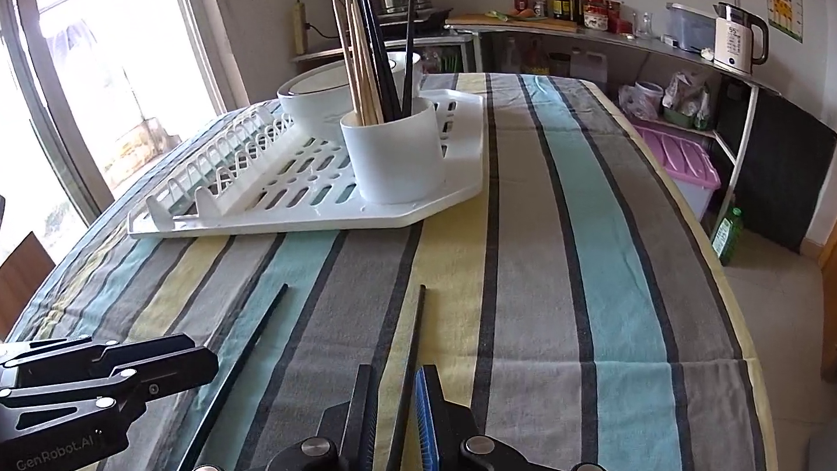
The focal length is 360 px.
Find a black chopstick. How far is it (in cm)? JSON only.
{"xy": [407, 77], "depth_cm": 24.5}
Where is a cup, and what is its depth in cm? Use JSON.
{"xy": [397, 159], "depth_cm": 22.4}
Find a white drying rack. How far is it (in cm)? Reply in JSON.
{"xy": [261, 175], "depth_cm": 34.2}
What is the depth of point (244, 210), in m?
0.295
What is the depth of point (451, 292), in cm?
20.0
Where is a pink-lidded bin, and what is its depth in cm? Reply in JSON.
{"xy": [686, 162], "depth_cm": 90.5}
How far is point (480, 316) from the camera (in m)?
0.185
